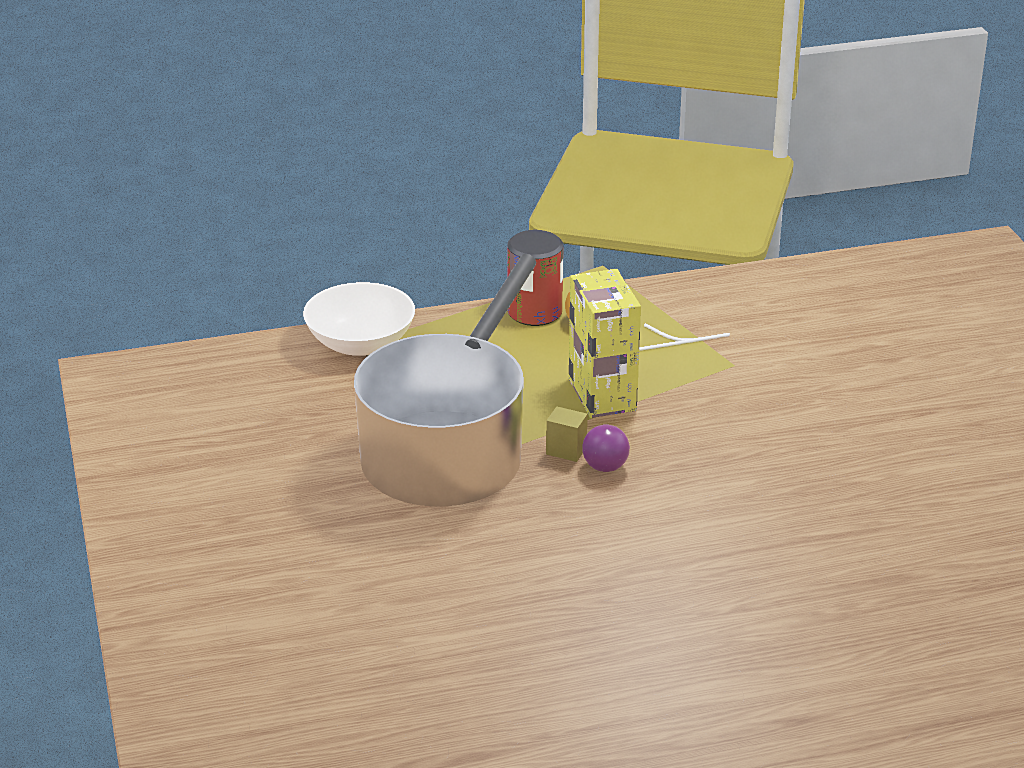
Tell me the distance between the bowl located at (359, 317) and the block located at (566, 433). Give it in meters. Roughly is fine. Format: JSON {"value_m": 0.4}
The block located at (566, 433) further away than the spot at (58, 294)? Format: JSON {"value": false}
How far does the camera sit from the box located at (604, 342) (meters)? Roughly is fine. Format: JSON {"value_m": 2.4}
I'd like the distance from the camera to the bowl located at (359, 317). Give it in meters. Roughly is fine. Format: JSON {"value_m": 2.7}
